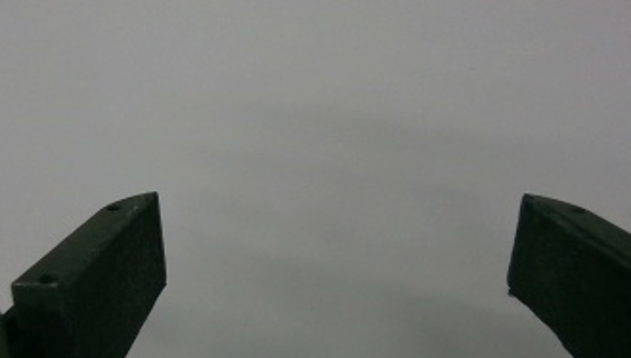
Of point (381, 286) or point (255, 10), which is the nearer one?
point (381, 286)

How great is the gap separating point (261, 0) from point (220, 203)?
12.3cm

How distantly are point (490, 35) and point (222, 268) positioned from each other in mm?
160

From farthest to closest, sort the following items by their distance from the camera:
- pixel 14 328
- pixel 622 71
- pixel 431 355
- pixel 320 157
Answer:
pixel 622 71 → pixel 320 157 → pixel 431 355 → pixel 14 328

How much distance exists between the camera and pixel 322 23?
0.200 metres

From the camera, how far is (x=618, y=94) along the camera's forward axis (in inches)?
6.79

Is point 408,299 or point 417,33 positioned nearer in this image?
point 408,299

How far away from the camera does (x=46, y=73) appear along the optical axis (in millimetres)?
179

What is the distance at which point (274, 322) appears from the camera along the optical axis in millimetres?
116

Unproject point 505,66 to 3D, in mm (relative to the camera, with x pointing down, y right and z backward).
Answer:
(-49, 82, -183)

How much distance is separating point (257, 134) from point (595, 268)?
0.116 metres

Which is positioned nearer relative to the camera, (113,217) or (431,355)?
(113,217)

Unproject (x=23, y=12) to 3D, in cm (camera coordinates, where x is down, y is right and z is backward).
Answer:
(-8.5, -15.0, -20.7)

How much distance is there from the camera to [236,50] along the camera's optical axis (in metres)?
0.188

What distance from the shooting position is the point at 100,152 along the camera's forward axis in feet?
0.500

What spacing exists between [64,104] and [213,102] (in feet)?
0.205

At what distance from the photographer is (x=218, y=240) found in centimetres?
13.2

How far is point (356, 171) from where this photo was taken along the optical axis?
0.148 m

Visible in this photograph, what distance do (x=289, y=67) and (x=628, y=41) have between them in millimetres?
153

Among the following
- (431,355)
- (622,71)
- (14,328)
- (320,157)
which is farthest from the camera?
(622,71)

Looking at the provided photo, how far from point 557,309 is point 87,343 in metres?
0.084

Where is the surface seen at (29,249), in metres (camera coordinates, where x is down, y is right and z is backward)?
(0.023, -0.092, -0.129)

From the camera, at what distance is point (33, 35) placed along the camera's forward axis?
7.69 inches
